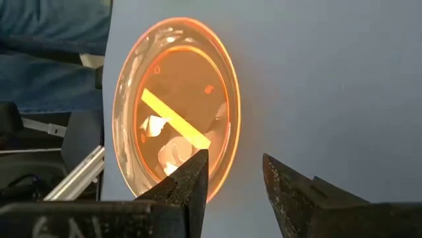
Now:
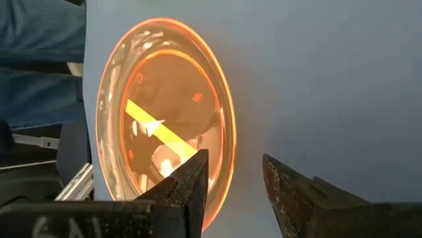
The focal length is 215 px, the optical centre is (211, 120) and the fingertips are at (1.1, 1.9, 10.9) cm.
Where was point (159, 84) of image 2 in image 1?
[175, 77]
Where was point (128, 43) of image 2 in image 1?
[153, 37]
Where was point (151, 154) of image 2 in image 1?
[164, 139]
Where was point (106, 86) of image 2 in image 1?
[127, 73]
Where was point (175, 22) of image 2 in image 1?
[196, 21]
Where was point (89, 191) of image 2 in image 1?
[98, 173]
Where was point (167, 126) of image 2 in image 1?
[180, 115]
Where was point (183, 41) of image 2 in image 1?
[201, 39]
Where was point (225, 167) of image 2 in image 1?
[226, 157]
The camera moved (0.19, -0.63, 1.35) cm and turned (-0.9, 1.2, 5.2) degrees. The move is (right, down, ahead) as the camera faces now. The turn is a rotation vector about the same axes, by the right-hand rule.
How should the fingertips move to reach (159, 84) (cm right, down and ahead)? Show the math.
In image 1: (175, 77)
Lens distortion: small
Without the rotation = (175, 77) rotated by (0.9, -1.2, -5.2) degrees = (166, 77)
Shift in x = 166 − 159 = 7 px, too small to triangulate
Depth ≈ 16.5 cm
Right of the camera = (x − centre x) × depth ÷ focal length = (159 − 211) × 16.5 ÷ 215 = -4.0 cm
Down from the camera = (y − centre y) × depth ÷ focal length = (84 − 120) × 16.5 ÷ 215 = -2.8 cm
From the fingertips = (right, down, depth) − fingertips = (-4.0, -2.8, 16.5) − (1.1, 1.9, 10.9) = (-5.1, -4.7, 5.6) cm
Between the fingers? no
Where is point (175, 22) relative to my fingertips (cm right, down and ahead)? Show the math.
In image 1: (196, 21)
Lens distortion: small
Without the rotation = (196, 21) rotated by (0.9, -1.2, -5.2) degrees = (182, 19)
Shift in x = 182 − 175 = 7 px, too small to triangulate
Depth ≈ 14.2 cm
Right of the camera = (x − centre x) × depth ÷ focal length = (175 − 211) × 14.2 ÷ 215 = -2.4 cm
Down from the camera = (y − centre y) × depth ÷ focal length = (22 − 120) × 14.2 ÷ 215 = -6.5 cm
From the fingertips = (right, down, depth) − fingertips = (-2.4, -6.5, 14.2) − (1.1, 1.9, 10.9) = (-3.5, -8.4, 3.3) cm
Between the fingers? no
